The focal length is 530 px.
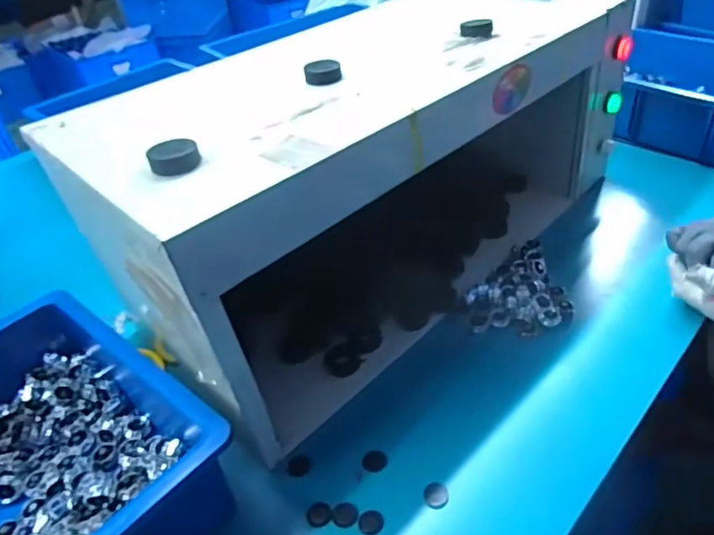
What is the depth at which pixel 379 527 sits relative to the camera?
465mm

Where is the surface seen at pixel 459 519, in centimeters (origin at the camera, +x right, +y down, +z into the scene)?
(9.0, 21.6, 45.5)

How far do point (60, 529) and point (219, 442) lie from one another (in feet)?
0.56

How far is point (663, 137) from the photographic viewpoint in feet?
2.75

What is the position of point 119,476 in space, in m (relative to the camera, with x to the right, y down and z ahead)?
(-0.211, 0.188, 0.504)

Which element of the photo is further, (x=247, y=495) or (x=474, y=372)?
(x=474, y=372)

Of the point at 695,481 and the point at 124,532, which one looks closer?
the point at 124,532

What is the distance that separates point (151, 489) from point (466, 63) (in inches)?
18.22

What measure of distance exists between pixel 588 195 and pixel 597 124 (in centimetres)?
11.2

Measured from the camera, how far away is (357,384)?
58.0 cm

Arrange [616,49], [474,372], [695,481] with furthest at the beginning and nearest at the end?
[695,481] → [616,49] → [474,372]

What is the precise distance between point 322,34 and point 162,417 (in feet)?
1.53

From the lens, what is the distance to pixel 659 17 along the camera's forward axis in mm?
1067

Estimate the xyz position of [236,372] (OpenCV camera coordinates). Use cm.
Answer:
(-9.5, 8.4, 44.1)

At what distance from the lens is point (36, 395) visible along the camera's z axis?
1.918 ft

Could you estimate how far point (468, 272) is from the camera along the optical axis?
66.4cm

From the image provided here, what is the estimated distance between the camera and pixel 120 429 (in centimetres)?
56.1

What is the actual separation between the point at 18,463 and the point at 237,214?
0.36 metres

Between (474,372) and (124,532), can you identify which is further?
(474,372)

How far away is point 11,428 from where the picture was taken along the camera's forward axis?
568mm

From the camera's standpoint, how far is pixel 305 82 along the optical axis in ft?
1.80

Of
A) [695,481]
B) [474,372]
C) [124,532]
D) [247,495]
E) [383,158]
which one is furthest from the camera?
[695,481]

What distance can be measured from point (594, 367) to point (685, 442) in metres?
0.52
